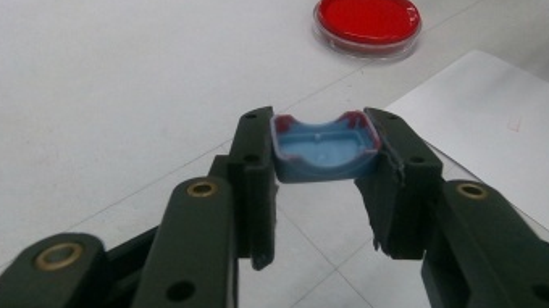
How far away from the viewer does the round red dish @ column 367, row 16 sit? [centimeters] 25.8 cm.
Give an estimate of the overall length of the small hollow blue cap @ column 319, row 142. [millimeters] 23 mm.
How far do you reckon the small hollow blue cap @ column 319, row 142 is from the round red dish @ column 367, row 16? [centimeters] 21.4 cm.
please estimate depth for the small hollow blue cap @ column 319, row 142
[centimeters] 8.0 cm.
